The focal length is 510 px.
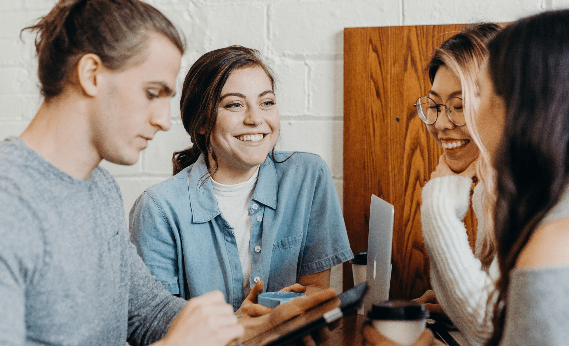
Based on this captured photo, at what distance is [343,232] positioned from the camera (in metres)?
1.51

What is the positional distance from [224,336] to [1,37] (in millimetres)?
1646

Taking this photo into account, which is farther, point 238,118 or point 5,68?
point 5,68

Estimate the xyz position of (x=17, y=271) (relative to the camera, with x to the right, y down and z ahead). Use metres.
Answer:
(-0.35, 0.13, 0.67)

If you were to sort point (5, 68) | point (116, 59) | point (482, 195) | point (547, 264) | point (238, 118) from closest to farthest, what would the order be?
point (547, 264)
point (116, 59)
point (482, 195)
point (238, 118)
point (5, 68)

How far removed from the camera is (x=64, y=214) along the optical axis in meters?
0.80

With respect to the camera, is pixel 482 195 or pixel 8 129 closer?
pixel 482 195

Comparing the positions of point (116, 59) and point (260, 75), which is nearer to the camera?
point (116, 59)

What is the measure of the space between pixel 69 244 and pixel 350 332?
60 centimetres

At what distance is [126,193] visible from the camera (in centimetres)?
182

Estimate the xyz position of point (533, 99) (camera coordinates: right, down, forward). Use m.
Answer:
(0.31, -0.09, 0.63)

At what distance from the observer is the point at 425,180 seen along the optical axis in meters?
1.63

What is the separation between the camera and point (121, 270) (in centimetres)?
98

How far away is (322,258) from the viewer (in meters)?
1.48

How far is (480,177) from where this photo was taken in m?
1.23

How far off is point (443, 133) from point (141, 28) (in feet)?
2.65

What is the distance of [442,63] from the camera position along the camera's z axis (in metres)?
1.31

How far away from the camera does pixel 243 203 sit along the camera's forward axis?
1.48 meters

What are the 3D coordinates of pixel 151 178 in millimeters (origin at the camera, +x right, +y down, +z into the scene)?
(-465, 19, 1803)

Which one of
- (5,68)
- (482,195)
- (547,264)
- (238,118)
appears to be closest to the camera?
(547,264)

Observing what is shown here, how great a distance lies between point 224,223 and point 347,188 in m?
0.45

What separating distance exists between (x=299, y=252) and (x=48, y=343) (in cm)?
82

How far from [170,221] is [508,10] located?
1.18 meters
